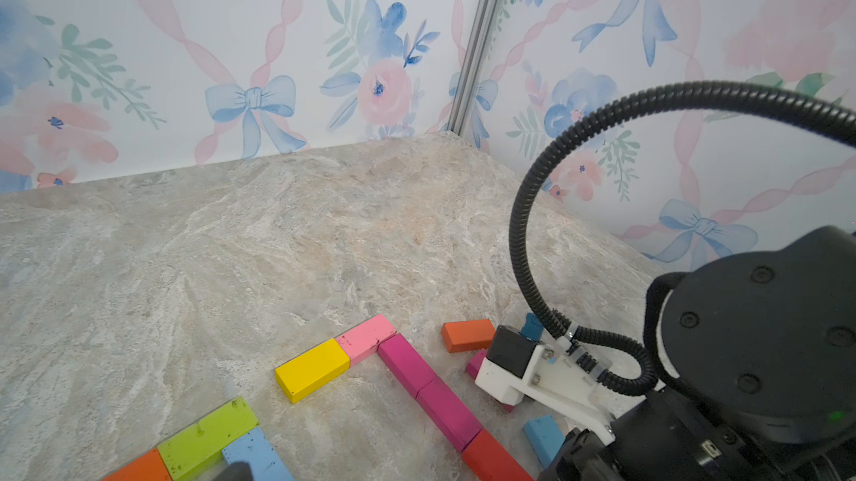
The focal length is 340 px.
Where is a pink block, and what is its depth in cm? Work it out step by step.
Location: (359, 341)
Opposite edges: (345, 351), (390, 324)
Size in the image = √((390 - 345)² + (351 - 324)²) = 52 px
Actual size ≈ 5.3 cm
Distance = focal length · actual size / size in the image = 340 · 5.3 / 52 = 34.7 cm
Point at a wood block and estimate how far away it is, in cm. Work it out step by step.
Location: (191, 452)
Opposite edges: (197, 421), (220, 459)
Size in the image = √((220 - 197)² + (459 - 421)²) = 44 px
Actual size ≈ 3.1 cm
Distance = focal length · actual size / size in the image = 340 · 3.1 / 44 = 24.0 cm
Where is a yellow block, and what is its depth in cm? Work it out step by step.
Location: (321, 364)
Opposite edges: (303, 353), (323, 385)
Size in the image = √((323 - 303)² + (385 - 353)²) = 38 px
Actual size ≈ 3.2 cm
Distance = focal length · actual size / size in the image = 340 · 3.2 / 38 = 28.6 cm
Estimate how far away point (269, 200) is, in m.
0.476
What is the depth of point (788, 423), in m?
0.110
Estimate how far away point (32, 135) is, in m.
0.391
